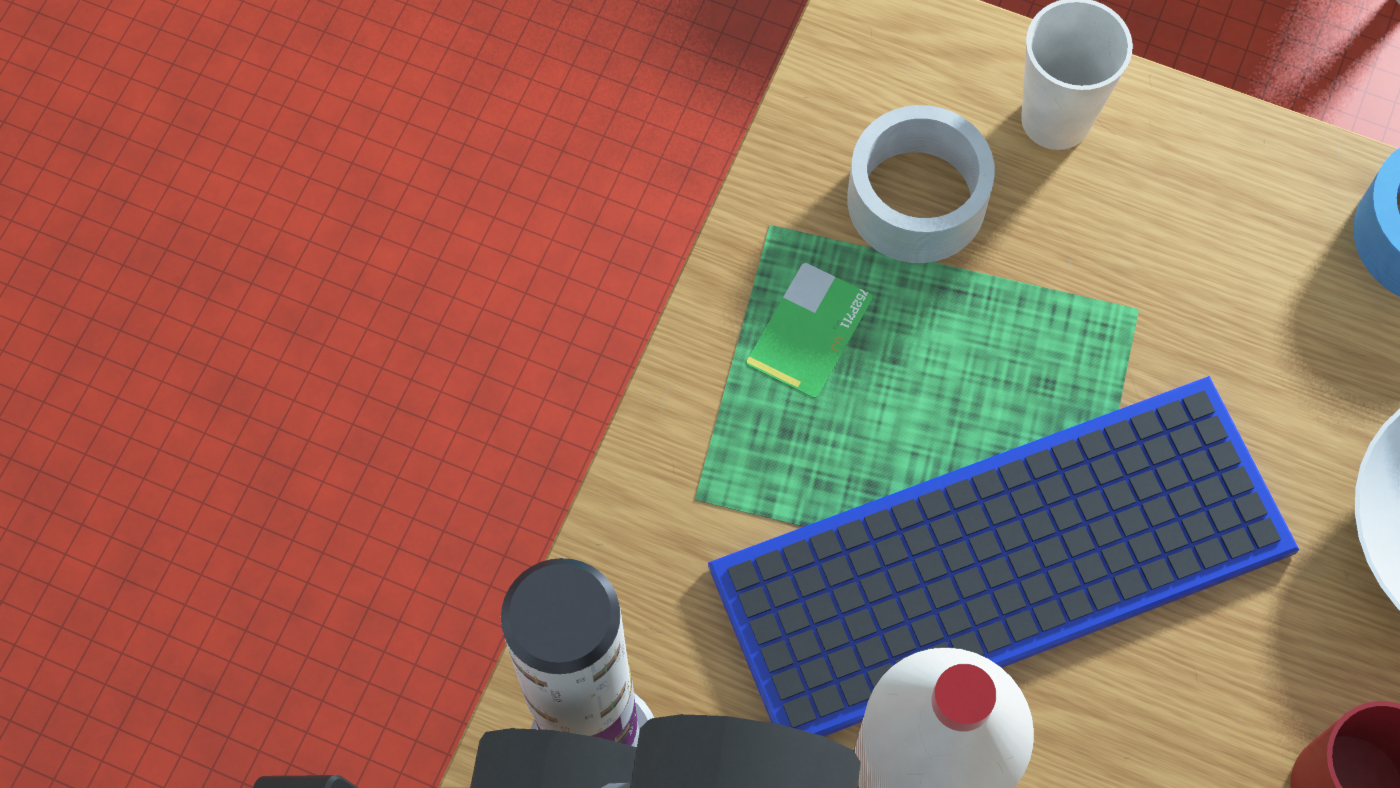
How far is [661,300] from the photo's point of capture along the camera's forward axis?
6.930 ft

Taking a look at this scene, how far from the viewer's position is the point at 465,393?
207.6 cm

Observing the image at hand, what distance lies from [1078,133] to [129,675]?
3.412 feet

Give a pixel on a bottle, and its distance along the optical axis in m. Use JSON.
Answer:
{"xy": [945, 725], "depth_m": 1.033}

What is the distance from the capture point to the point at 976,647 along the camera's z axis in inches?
52.53

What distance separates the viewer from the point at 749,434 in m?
1.406

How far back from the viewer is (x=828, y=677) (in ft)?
4.355

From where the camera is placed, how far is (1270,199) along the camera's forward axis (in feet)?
4.826

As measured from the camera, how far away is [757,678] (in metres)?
1.331

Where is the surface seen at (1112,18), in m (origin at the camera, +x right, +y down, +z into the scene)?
(0.275, -0.250, 1.411)

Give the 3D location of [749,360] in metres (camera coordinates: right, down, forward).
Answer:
(0.033, -0.023, 1.425)

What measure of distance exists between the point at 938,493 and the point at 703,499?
0.503ft

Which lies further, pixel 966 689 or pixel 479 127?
pixel 479 127

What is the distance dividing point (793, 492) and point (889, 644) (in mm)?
123

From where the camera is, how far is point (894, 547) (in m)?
1.359

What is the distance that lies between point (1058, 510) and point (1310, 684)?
19.1 centimetres

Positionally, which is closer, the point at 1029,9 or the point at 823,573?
the point at 823,573

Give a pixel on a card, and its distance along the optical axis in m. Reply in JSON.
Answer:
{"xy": [809, 330], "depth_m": 1.433}

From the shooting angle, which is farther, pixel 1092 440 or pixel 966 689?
pixel 1092 440
